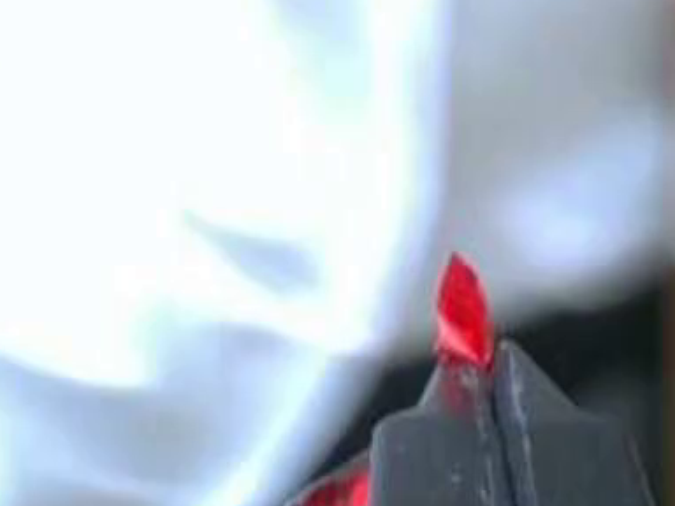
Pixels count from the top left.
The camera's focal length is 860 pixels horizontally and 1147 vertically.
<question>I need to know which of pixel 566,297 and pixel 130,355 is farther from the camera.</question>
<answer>pixel 566,297</answer>
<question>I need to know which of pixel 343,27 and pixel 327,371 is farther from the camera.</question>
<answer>pixel 327,371</answer>
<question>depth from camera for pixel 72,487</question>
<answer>34.3 cm</answer>
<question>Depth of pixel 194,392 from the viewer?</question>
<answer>34.0 cm</answer>
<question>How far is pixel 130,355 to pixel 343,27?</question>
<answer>12.1 cm</answer>
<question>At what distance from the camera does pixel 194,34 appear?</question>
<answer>30.0 cm</answer>
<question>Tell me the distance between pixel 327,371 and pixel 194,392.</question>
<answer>5.3 cm</answer>
